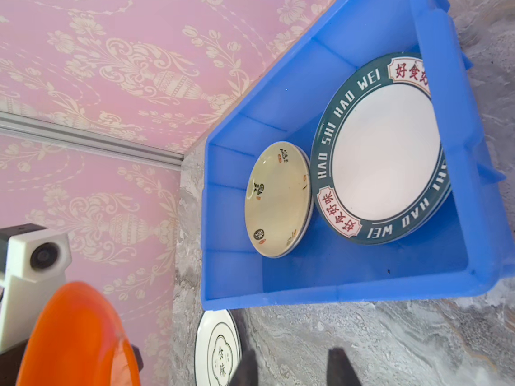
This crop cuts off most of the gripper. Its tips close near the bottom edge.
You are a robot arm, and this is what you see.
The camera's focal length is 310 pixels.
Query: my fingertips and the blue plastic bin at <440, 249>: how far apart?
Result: 21.4 cm
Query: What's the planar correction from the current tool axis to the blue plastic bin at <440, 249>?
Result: right: 13.2 cm / down: 7.2 cm
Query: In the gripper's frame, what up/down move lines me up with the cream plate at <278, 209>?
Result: down: 13.1 cm
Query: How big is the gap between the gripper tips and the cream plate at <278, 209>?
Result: 34.7 cm
